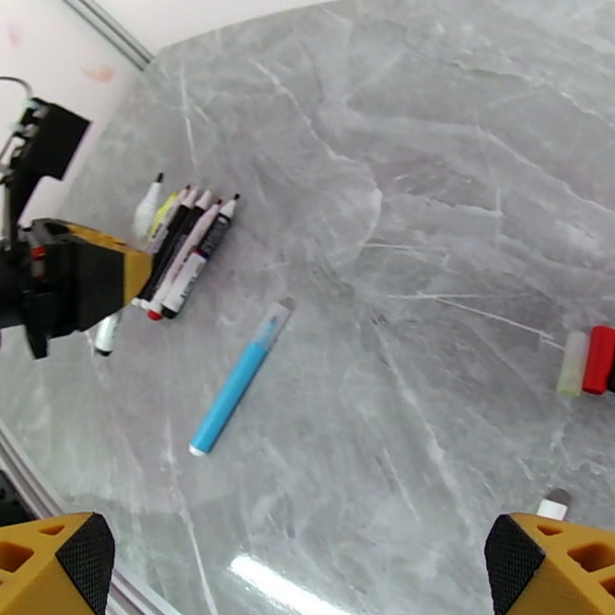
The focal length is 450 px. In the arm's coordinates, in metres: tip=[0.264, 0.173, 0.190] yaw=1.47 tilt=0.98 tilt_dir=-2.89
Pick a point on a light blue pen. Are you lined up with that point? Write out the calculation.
Light blue pen: at (228, 398)
Where the gripper would land if lowered vertically: (446, 516)
Error right in the image ≈ -0.153 m
Error up in the image ≈ 0.094 m
Image right, in the arm's axes = (cos(yaw), sin(yaw)) = (cos(1.47), sin(1.47)) = (0.101, 0.995)
Image up, in the arm's axes = (-sin(yaw), cos(yaw)) = (-0.995, 0.101)
Move = error right · image right + error up · image up = -0.153 · (0.101, 0.995) + 0.094 · (-0.995, 0.101) = (-0.109, -0.143) m
New position = tip + move = (0.264, 0.173) + (-0.109, -0.143) = (0.155, 0.030) m
Length of the move = √((-0.109)² + (-0.143)²) = 0.180 m
Lined up (within 0.02 m)? 0.180 ≥ 0.02, so no
